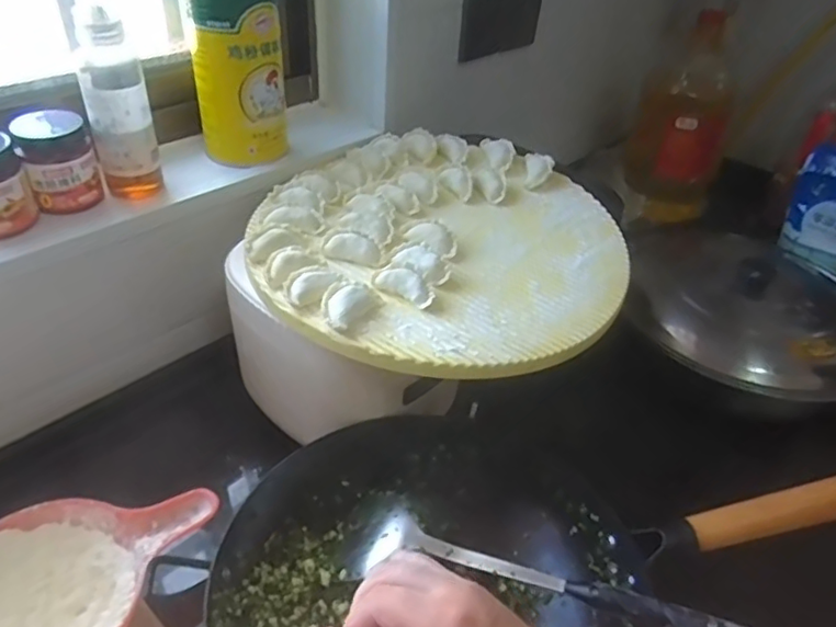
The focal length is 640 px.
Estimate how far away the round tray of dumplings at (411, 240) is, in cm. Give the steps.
Endpoints: (244, 230), (628, 279)
Physical size: about 40.8 cm
Size in pixels = sqrt((628 - 244)^2 + (279 - 230)^2) = 387 px
Distance = focal length * physical size / size in pixels = 640 * 40.8 / 387 = 67.5 cm
